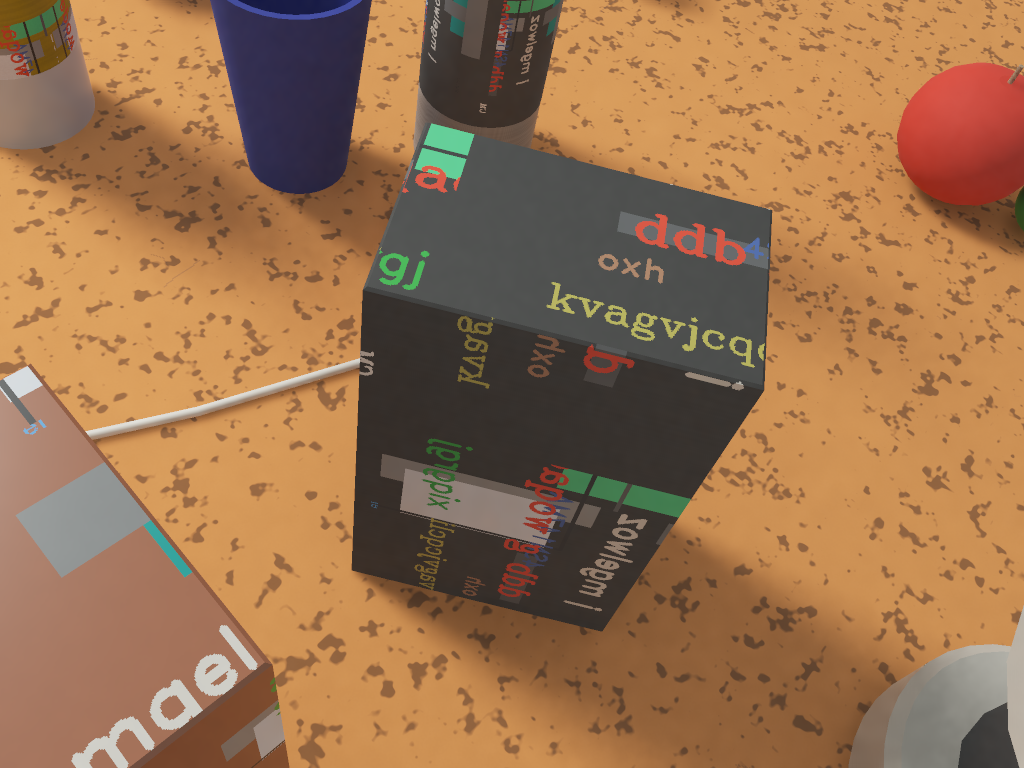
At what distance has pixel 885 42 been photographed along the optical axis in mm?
609

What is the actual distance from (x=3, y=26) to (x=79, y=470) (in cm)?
32.2

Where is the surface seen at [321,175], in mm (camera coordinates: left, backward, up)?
(90, -454, 99)

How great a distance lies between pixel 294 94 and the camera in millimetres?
403

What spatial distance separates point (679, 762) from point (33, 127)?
391mm

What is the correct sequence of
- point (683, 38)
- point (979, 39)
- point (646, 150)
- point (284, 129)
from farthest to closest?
1. point (979, 39)
2. point (683, 38)
3. point (646, 150)
4. point (284, 129)

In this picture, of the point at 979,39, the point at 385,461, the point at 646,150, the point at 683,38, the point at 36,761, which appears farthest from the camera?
the point at 979,39

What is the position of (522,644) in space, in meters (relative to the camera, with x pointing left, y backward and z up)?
(-0.004, -0.353, -0.096)

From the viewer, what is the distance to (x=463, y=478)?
28.5 centimetres

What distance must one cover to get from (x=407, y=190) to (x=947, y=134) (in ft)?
1.167

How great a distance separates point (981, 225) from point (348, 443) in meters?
0.369

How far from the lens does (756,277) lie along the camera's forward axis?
9.57 inches

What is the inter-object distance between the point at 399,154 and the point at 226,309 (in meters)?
0.128

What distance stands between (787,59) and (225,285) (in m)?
0.369

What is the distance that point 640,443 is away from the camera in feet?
0.827

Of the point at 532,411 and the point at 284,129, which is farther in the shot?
the point at 284,129

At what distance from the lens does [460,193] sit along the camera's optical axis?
24.4 centimetres

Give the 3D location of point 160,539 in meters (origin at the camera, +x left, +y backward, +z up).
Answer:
(0.056, -0.153, -0.025)

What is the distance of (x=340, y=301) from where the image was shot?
1.404 ft

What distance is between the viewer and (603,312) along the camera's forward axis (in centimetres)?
22.9

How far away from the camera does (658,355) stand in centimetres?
22.4

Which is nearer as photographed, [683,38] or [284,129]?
[284,129]

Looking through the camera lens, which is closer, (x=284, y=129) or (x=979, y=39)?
(x=284, y=129)
